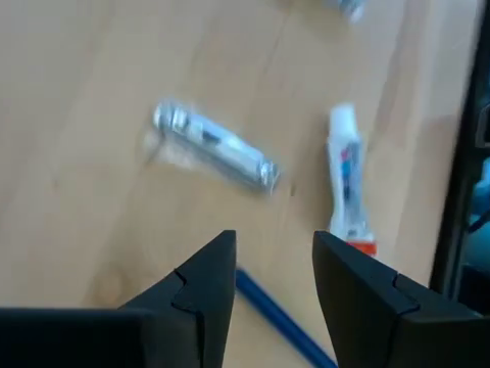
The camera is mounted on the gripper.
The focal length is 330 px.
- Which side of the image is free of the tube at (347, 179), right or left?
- Left
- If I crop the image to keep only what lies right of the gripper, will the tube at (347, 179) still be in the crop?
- Yes
